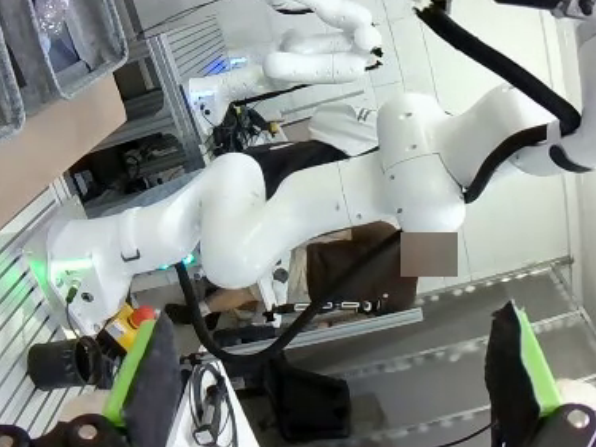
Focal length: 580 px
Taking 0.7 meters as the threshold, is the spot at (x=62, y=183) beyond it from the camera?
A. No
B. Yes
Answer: B. Yes
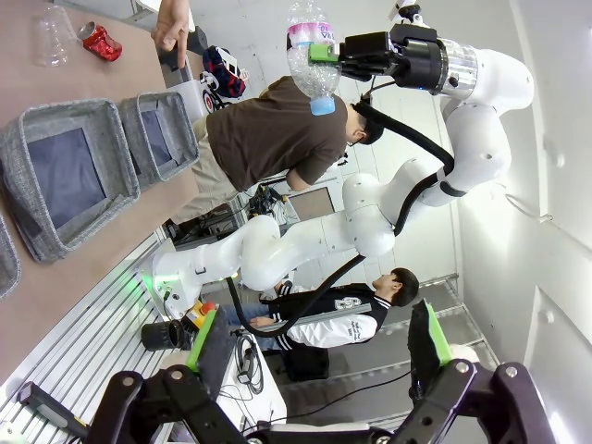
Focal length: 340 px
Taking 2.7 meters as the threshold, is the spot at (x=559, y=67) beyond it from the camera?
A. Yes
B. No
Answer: B. No
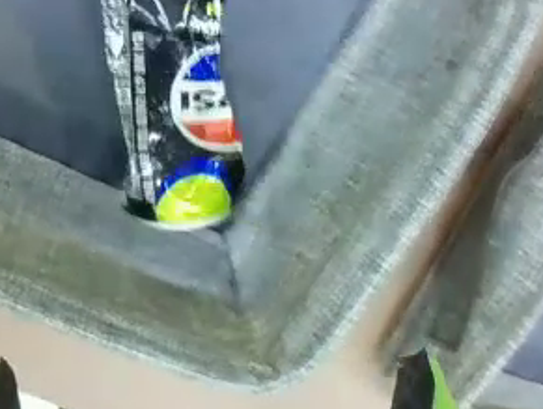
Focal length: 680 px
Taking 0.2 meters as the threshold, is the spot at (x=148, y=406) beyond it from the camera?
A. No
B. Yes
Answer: B. Yes
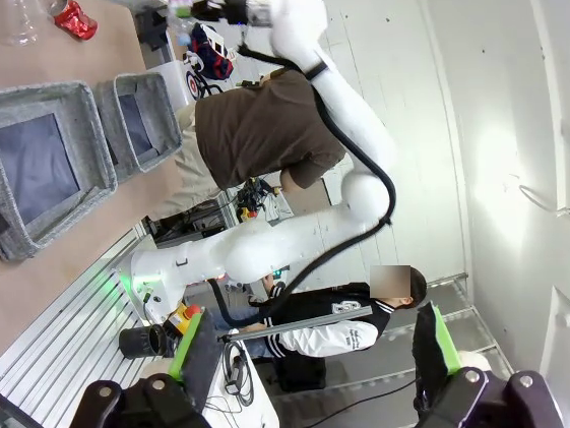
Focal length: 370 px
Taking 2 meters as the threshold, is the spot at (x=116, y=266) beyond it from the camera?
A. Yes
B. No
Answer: B. No
